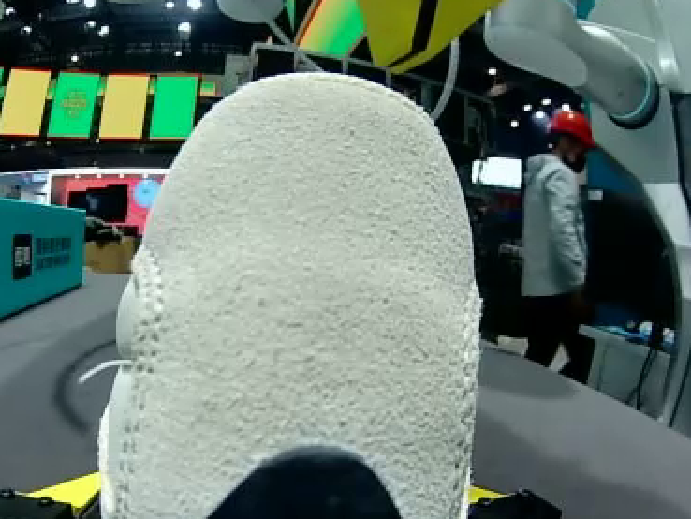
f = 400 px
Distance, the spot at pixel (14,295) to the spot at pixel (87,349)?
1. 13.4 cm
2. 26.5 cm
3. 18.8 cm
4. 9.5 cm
3. 18.8 cm
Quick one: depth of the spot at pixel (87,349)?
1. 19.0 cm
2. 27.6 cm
2. 27.6 cm
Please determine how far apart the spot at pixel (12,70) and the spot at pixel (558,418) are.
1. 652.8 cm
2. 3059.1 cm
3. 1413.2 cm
1. 652.8 cm
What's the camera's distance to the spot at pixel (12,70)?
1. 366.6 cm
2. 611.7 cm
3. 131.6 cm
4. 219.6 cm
1. 366.6 cm
